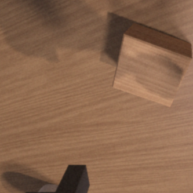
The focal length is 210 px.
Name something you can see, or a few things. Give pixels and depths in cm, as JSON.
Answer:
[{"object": "block", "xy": [151, 64], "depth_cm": 15.8}]

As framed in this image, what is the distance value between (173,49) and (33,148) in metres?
0.263

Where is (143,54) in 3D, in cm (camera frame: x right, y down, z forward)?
(3.7, -3.2, 15.6)

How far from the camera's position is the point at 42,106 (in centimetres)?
28.1

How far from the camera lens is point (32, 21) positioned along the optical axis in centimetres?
22.4

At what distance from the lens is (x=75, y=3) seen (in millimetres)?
198

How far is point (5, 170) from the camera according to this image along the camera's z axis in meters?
0.395

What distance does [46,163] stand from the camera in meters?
0.346

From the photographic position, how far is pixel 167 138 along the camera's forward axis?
0.781 ft

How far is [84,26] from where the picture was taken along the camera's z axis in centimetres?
20.6

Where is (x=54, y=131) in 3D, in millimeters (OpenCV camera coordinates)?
(-53, 49, 300)

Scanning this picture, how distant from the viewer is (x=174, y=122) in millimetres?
222
